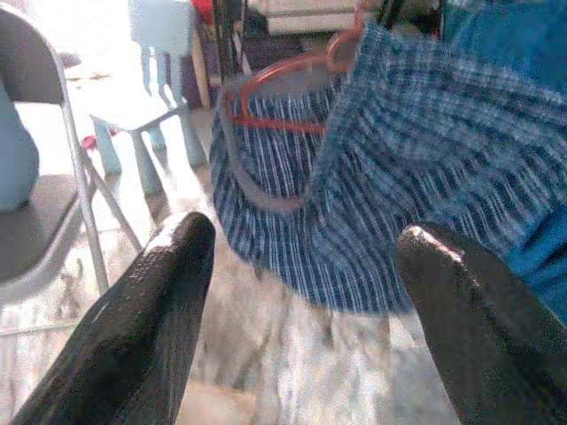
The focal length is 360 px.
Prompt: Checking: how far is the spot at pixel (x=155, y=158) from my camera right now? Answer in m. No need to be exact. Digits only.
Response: 1.39

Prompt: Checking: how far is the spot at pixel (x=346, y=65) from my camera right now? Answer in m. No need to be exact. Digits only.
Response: 0.36

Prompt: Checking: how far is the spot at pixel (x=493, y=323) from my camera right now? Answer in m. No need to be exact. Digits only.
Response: 0.06

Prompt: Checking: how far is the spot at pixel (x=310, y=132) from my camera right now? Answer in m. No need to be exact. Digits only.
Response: 0.43

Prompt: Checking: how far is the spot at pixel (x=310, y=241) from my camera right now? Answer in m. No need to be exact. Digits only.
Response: 0.51

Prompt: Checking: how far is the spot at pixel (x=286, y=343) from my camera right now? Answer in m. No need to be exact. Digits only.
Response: 0.88

